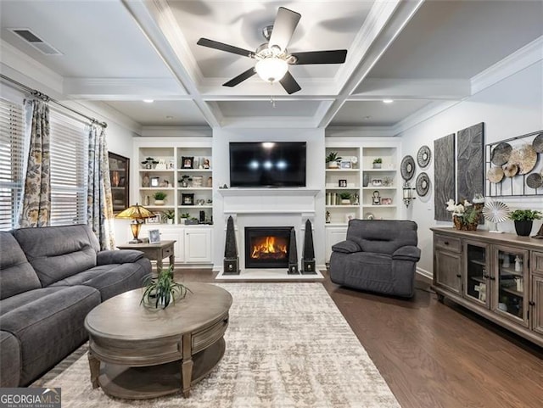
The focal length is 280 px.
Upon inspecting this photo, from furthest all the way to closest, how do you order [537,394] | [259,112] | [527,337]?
[259,112] → [527,337] → [537,394]

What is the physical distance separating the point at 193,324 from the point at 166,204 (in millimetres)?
4535

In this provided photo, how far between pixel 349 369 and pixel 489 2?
3.12m

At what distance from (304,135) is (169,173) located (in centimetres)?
296

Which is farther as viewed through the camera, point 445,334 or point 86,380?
point 445,334

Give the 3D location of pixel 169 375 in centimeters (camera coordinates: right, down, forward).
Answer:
(-72, 120, 194)

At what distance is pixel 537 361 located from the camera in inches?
89.6

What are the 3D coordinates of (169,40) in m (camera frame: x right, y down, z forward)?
(-0.89, -1.42, 2.41)

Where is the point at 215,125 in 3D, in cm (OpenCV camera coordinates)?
(-103, -146, 512)

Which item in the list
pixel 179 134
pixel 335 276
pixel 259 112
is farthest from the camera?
pixel 179 134

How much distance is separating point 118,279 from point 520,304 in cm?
394

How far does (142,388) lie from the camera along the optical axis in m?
1.81

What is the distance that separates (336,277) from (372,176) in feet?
9.57

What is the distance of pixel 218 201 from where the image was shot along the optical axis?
210 inches

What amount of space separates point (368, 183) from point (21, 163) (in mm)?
5641

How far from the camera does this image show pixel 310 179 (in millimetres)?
5383

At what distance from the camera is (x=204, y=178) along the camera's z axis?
19.2ft

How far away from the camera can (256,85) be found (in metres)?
3.62

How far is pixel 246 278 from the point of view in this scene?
4.76 meters

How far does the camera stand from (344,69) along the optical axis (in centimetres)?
325

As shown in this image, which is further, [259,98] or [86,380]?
[259,98]

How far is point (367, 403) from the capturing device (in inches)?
70.5

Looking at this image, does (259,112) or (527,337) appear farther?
(259,112)
